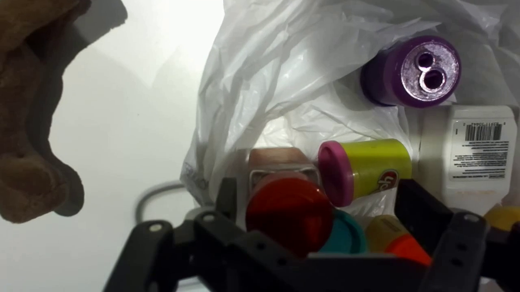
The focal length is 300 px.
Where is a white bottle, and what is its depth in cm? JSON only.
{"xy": [468, 137], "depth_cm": 21.3}
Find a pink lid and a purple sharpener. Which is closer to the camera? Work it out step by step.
Pink lid: at (334, 167), depth ~ 21.4 cm
Purple sharpener: at (410, 76), depth ~ 18.4 cm
Depths: 18.4 < 21.4
Closer to the camera: purple sharpener
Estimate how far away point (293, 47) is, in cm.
21.5
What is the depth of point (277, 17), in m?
0.17
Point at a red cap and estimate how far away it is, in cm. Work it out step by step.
Pixel: (289, 208)
Edge pixels: (255, 193), (330, 232)
Size in the image = sqrt((330 - 255)**2 + (232 - 193)**2) = 85 px
Real size ~ 4.3 cm
Depth = focal length * real size / size in the image = 300 * 4.3 / 85 = 15.2 cm
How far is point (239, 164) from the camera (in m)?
0.24
